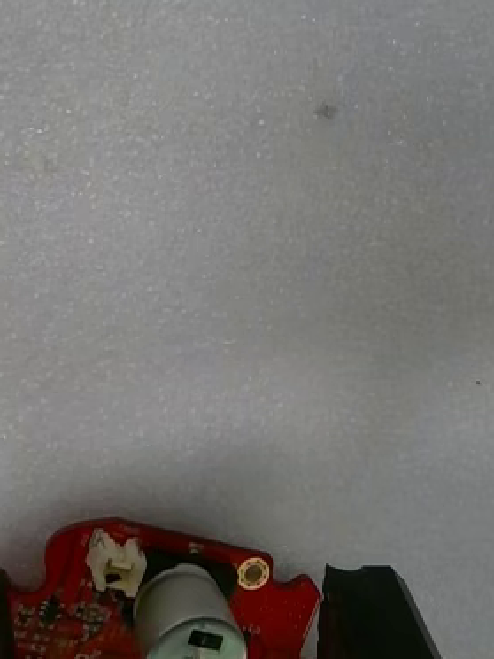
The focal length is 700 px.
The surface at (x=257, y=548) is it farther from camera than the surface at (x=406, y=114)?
yes
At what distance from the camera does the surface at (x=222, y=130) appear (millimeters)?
100 mm
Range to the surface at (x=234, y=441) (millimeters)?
120 mm
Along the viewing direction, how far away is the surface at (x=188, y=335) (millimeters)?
111 mm
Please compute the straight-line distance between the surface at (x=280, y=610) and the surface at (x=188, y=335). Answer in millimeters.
56 mm
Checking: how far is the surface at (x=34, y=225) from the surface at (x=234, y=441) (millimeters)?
49 mm
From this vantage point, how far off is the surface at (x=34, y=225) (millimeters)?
100 mm
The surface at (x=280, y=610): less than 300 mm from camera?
yes
